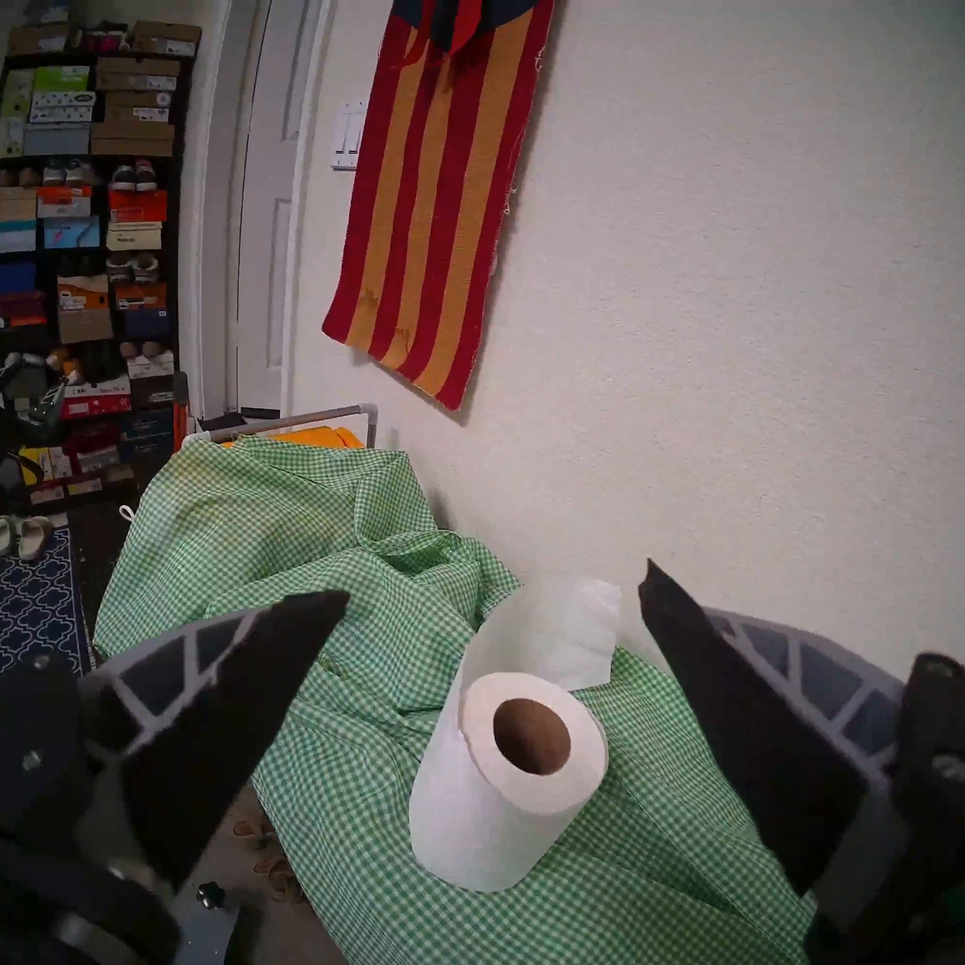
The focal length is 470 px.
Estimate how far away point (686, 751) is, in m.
0.380
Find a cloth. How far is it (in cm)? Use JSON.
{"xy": [663, 872], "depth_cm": 27.3}
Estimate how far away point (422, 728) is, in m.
0.328
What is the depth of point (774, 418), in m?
0.371
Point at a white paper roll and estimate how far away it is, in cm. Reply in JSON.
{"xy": [490, 829], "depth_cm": 21.7}
